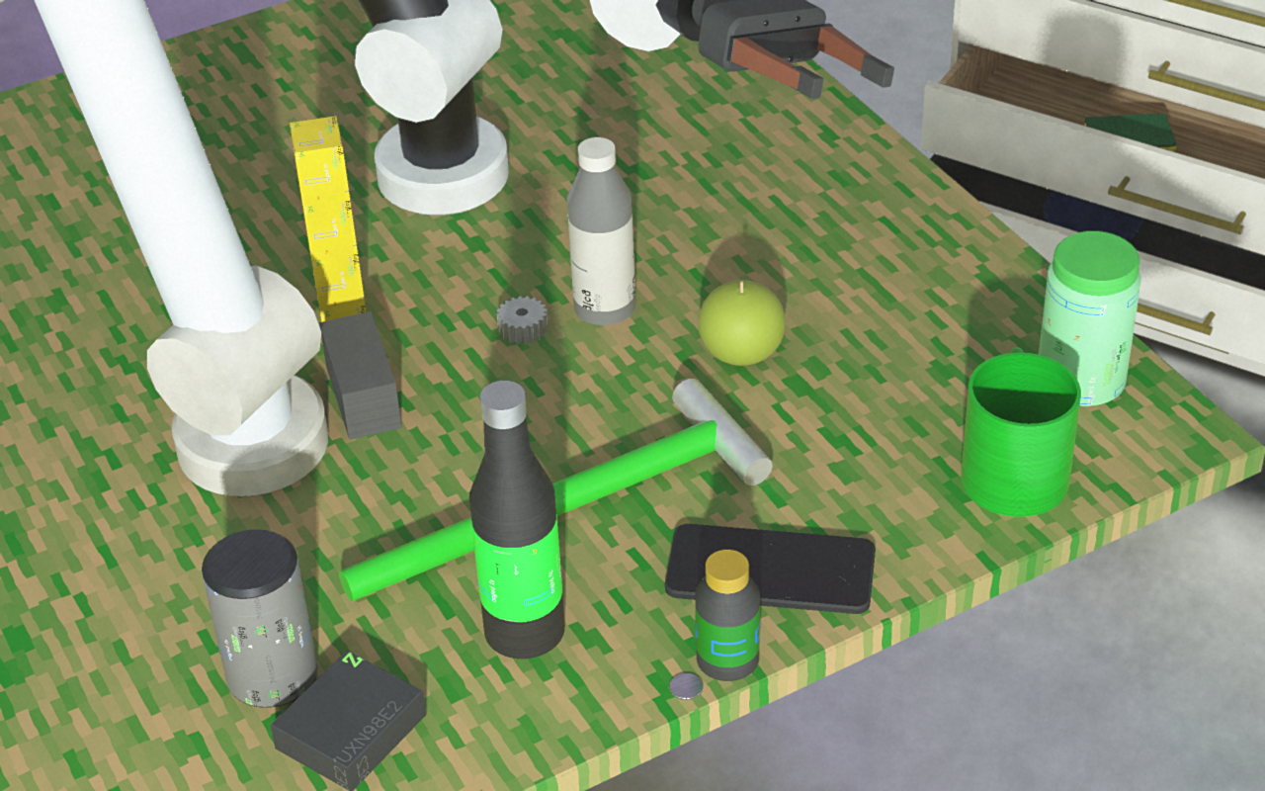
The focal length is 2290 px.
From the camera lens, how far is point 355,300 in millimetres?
1937

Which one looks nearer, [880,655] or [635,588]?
[635,588]

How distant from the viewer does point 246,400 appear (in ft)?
5.675

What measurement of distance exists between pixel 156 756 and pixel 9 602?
8.01 inches

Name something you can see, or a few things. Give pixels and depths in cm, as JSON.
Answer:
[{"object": "bottle", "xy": [601, 237], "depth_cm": 188.2}, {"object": "coin", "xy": [686, 686], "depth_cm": 163.9}]

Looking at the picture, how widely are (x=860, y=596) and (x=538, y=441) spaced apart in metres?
0.307

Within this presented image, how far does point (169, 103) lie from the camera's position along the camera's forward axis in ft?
5.374

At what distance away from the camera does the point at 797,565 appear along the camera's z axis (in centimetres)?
171.6

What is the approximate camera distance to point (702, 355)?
191.1cm

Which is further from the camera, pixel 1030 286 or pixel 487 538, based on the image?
pixel 1030 286

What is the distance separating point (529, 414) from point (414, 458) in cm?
10.2

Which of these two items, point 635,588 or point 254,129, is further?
point 254,129

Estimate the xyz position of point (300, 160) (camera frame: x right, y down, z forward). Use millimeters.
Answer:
(-266, -188, 1834)

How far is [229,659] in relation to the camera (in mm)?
1611

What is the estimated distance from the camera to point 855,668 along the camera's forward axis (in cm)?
251.9

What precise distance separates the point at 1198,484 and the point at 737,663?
1.372 ft

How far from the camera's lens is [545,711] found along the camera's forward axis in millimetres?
1628

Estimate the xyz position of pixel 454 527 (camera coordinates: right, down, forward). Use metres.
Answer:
(-0.135, 0.100, 1.733)
